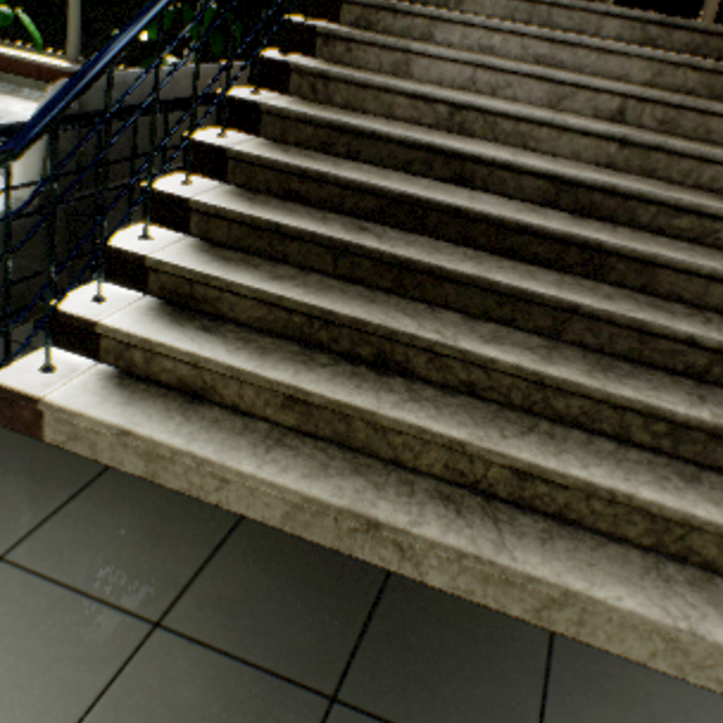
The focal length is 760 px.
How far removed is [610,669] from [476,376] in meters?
0.98

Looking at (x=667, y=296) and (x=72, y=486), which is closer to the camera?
(x=72, y=486)

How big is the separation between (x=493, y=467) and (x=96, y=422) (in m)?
1.30

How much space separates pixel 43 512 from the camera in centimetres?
239

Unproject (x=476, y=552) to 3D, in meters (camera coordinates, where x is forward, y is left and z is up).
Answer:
(2.28, -0.34, -0.54)

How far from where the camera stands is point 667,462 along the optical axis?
8.40 ft

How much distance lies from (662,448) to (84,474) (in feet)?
6.32

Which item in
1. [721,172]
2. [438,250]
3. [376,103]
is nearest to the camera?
[438,250]

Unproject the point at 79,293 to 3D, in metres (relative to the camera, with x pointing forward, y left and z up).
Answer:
(2.95, 1.09, 0.28)

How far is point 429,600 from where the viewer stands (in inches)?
92.1

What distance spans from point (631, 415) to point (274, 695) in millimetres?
1427

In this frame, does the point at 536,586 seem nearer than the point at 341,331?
Yes

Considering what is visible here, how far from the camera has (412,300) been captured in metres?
2.97

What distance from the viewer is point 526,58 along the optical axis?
381 cm

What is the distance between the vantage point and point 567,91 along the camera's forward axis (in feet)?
11.7

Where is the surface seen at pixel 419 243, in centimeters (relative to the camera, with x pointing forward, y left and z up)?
(307, -24, 49)

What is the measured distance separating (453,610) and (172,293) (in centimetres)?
157

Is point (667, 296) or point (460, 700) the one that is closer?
point (460, 700)

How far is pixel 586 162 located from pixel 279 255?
148 cm

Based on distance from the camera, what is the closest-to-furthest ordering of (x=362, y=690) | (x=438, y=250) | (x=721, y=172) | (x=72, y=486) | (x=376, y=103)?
(x=362, y=690)
(x=72, y=486)
(x=438, y=250)
(x=721, y=172)
(x=376, y=103)

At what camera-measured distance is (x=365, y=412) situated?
8.34 feet

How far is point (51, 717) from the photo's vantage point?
183 cm

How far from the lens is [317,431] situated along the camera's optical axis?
2668mm
